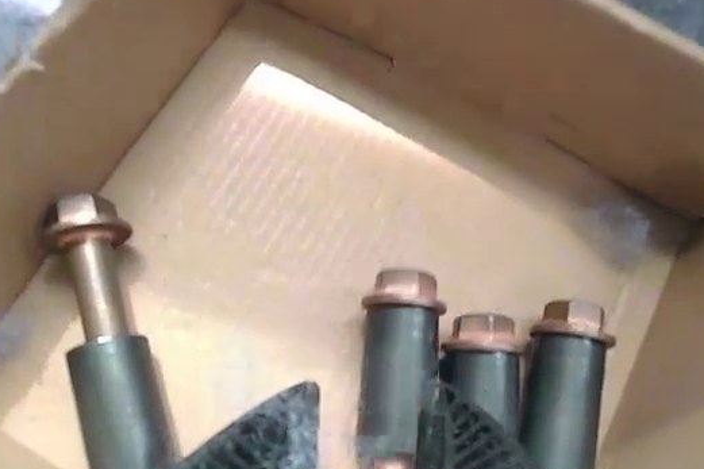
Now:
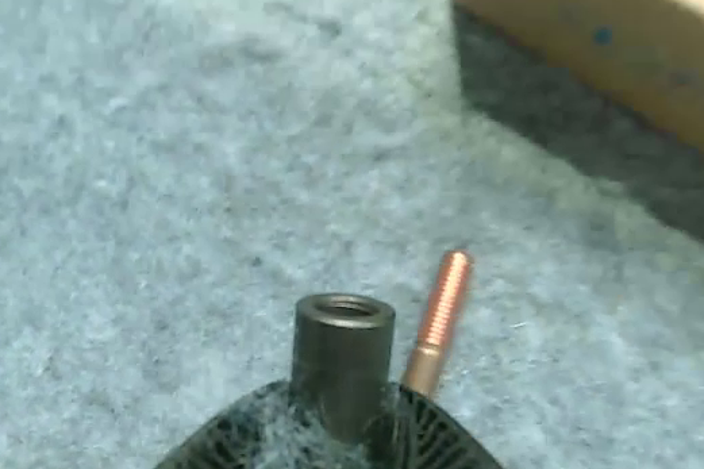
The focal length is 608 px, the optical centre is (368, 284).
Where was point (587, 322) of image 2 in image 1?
out of view
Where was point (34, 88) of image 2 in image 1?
out of view
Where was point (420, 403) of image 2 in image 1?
on the gripper
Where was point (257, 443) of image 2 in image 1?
on the gripper
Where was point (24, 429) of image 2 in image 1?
out of view
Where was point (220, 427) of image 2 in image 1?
on the gripper
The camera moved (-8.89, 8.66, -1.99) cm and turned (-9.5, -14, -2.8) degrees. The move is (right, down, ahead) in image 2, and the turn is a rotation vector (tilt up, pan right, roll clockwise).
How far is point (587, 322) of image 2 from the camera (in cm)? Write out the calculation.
Match in image 1: out of view, so can't triangulate
Estimated depth ≈ 17.3 cm
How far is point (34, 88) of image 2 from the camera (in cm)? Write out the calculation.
Match in image 1: out of view, so can't triangulate
Estimated depth ≈ 19.9 cm
